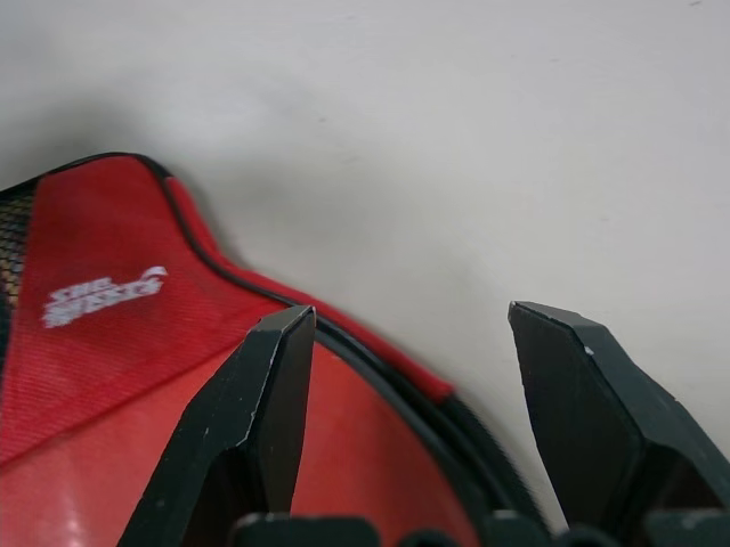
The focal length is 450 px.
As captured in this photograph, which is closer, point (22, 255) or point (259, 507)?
point (259, 507)

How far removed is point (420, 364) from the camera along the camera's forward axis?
0.14 m

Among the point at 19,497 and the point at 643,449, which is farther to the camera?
the point at 19,497

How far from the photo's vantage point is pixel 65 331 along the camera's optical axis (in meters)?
0.14

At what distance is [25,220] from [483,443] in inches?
7.03

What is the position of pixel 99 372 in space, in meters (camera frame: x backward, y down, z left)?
(-0.132, 0.029, 0.077)

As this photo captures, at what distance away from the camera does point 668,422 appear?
0.199 feet

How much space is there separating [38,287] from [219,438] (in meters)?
0.12

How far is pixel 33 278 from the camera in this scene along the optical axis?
5.86 inches

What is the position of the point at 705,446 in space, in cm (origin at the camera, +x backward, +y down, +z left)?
(-5.9, 2.3, -4.5)

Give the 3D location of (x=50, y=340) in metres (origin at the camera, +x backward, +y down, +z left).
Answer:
(-0.135, 0.020, 0.095)

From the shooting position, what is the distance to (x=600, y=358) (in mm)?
70

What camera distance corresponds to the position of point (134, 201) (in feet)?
0.57

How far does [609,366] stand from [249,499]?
0.06m

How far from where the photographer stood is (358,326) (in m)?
0.14

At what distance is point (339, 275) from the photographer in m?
0.17

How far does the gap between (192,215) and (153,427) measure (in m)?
0.08

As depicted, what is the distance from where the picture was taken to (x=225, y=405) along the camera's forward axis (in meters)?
0.07

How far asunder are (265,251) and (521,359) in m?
0.12

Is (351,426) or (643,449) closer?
(643,449)
